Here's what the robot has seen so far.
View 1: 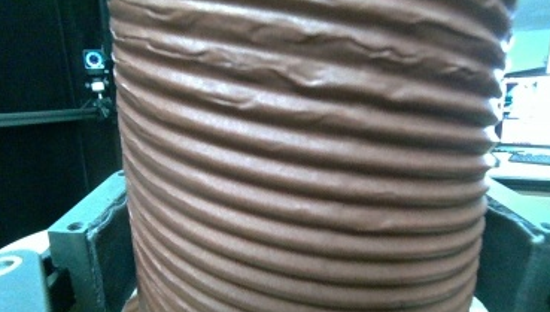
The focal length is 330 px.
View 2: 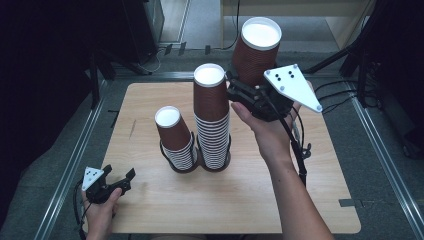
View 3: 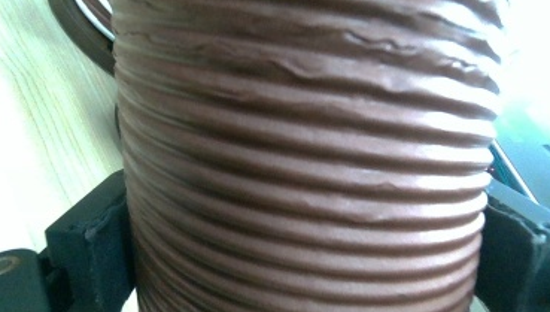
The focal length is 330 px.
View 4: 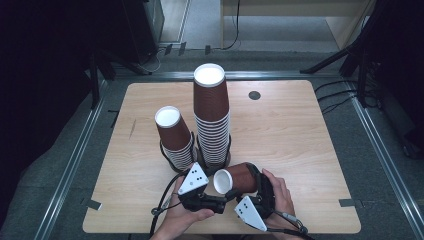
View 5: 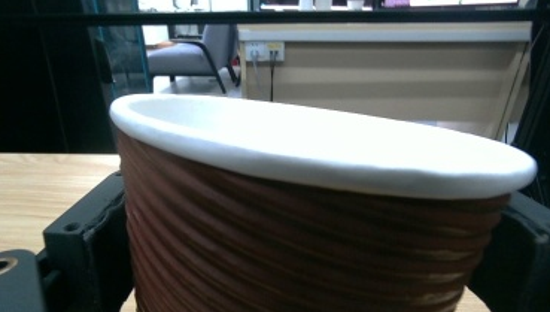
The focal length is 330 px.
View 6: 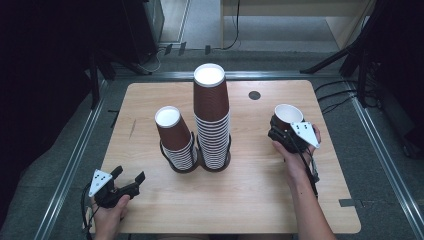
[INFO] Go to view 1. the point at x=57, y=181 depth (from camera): 1185 mm
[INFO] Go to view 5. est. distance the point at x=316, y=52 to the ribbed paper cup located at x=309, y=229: 1481 mm
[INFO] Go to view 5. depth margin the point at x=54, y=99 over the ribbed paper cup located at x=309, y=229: 1181 mm
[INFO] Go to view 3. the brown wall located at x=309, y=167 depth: 41 mm
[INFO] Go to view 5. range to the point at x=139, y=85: 1863 mm
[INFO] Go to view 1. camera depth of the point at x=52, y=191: 1169 mm
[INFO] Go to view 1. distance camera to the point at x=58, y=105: 1194 mm
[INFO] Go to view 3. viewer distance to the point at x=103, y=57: 203 mm
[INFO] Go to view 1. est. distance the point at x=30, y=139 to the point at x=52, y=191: 214 mm
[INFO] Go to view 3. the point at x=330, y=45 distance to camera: 39 mm
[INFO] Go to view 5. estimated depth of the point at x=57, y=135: 1275 mm
